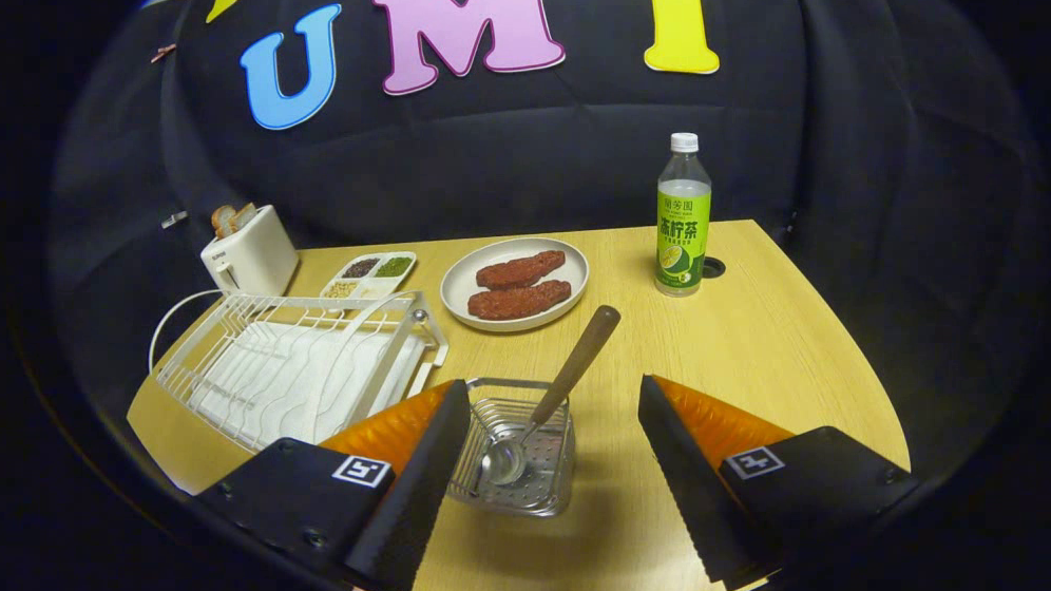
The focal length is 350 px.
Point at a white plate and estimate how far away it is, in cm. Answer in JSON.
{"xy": [462, 282], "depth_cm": 48.0}
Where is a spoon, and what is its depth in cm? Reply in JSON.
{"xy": [547, 402], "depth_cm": 18.8}
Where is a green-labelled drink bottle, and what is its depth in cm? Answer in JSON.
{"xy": [683, 217], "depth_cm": 35.7}
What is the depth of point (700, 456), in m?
0.076
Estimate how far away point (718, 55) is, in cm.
51.7
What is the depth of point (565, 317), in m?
0.403
